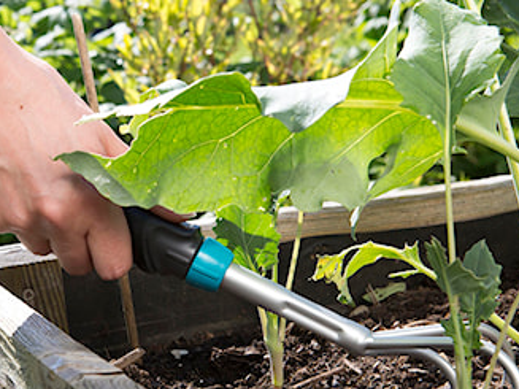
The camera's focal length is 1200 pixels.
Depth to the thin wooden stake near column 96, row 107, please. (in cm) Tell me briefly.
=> Roughly 67.5 centimeters.
